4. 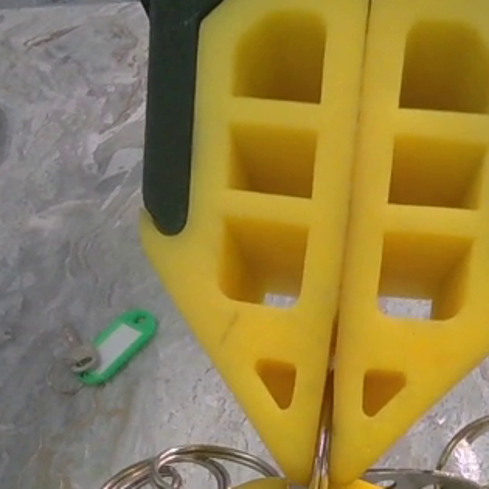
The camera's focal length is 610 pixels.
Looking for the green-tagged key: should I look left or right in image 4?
left
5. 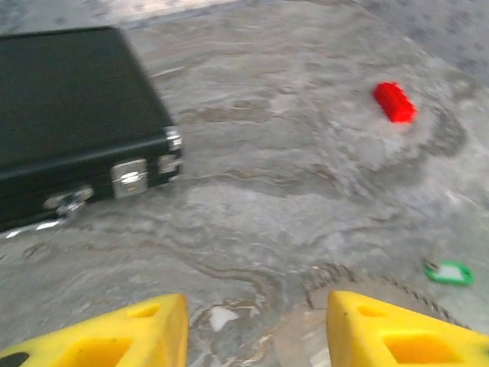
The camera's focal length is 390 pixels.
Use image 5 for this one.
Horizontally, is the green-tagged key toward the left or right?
right
